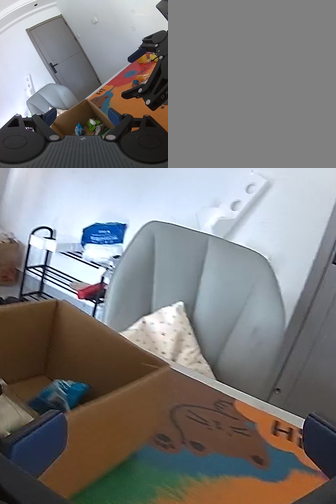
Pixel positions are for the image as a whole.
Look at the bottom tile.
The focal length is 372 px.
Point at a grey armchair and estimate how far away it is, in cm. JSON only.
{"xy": [201, 280], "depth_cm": 99.6}
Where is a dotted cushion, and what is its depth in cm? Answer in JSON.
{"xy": [166, 335], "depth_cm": 91.4}
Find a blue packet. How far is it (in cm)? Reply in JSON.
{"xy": [63, 392], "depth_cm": 34.3}
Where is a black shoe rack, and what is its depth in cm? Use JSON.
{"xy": [63, 275], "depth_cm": 236.6}
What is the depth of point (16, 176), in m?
2.442
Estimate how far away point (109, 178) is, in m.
2.155
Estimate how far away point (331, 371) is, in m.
1.889
